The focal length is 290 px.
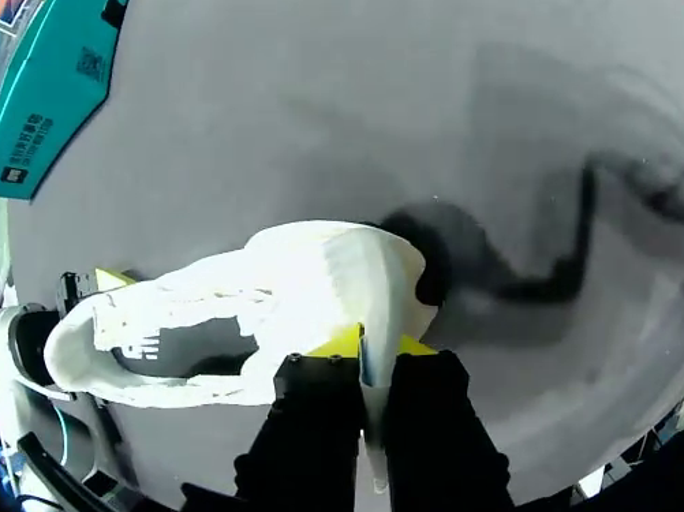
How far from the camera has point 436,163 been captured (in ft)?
0.558

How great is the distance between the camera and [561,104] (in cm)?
14.5

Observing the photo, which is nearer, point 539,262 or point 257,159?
point 539,262

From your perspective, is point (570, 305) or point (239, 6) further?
point (239, 6)

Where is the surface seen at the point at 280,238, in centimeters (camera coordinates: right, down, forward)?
(-3.8, -1.0, 17.6)

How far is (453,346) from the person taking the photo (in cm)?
17.8

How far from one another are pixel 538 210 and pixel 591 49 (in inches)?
6.68

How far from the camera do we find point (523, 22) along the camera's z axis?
0.140 m

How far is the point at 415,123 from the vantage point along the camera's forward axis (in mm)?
170

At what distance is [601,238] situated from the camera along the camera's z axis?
0.486ft

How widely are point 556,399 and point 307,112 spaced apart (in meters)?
0.294

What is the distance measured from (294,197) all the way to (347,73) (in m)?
0.097

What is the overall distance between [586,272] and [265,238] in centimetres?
22.9

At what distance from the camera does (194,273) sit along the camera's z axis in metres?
0.189

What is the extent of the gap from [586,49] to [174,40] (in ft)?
1.327

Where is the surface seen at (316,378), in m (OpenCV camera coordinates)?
(-0.009, 0.039, 0.086)

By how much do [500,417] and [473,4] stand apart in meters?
0.331

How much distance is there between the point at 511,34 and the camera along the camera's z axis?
0.145 metres

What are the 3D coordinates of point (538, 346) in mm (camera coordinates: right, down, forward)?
(137, 70, 166)

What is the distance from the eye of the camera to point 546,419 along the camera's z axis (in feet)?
0.547
